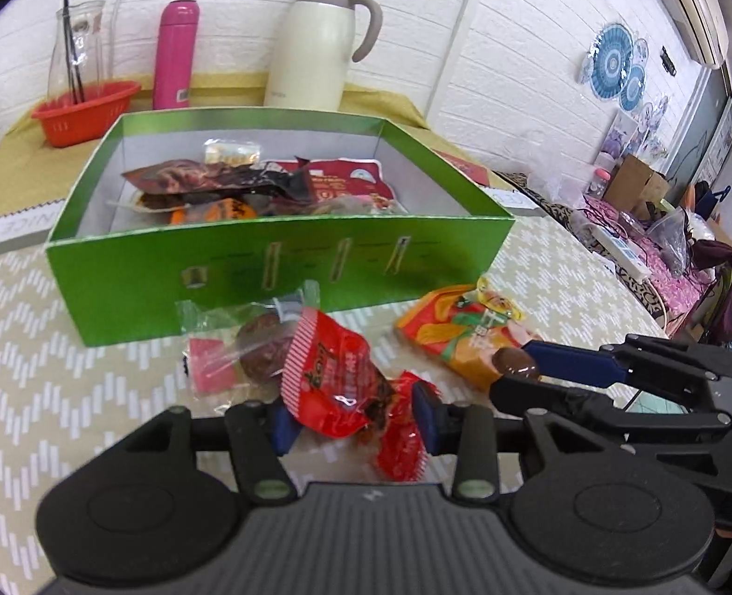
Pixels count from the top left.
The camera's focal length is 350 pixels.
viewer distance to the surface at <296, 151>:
330mm
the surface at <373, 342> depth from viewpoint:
203mm
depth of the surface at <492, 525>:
46mm
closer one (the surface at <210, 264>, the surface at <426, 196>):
the surface at <210, 264>
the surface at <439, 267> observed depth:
224mm
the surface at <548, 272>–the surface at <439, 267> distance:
179mm
